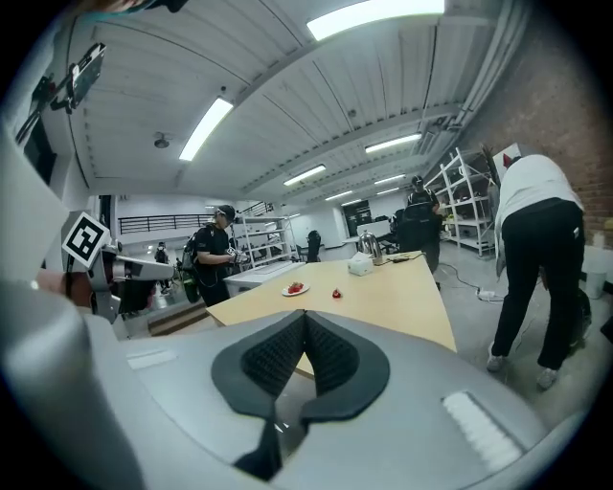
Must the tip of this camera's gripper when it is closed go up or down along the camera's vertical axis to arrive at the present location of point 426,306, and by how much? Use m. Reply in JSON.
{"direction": "down", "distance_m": 0.141}

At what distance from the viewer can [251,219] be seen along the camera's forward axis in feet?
12.050

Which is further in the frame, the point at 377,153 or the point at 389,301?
the point at 377,153

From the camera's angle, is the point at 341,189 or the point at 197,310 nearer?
the point at 197,310

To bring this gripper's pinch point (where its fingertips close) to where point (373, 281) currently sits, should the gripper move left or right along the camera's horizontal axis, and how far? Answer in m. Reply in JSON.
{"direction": "right", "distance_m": 0.310}

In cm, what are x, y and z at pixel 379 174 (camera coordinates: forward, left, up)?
(457.9, -258.1, 227.9)

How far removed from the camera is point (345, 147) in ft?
9.841

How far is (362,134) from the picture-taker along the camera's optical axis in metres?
2.317

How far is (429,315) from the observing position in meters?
0.281

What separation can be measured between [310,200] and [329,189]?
32.20 inches

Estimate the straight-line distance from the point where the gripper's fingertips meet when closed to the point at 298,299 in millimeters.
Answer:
567

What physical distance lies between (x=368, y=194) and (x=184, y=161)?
534.5 centimetres

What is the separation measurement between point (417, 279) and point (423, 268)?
137 millimetres

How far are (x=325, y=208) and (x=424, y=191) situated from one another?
3.719 metres

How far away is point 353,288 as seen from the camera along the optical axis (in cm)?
59.9

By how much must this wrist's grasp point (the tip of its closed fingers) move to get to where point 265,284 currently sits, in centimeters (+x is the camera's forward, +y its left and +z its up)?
(87.9, 28.8, -27.7)

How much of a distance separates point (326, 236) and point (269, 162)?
3378 mm

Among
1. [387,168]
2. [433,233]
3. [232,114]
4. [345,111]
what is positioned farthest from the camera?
[387,168]

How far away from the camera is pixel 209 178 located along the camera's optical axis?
9.398 feet

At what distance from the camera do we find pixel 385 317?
348mm

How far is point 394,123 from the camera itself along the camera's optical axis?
200.3cm

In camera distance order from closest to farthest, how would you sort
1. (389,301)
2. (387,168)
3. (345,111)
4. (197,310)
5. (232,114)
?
(389,301), (232,114), (345,111), (197,310), (387,168)

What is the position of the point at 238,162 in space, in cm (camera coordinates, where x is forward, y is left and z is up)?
(266.4, 142.9, 160.7)

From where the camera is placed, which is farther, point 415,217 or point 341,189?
point 341,189

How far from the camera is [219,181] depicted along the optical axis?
3160mm

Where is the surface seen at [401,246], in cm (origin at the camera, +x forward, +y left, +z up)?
(129.9, -95.1, -7.8)

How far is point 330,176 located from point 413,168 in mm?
3111
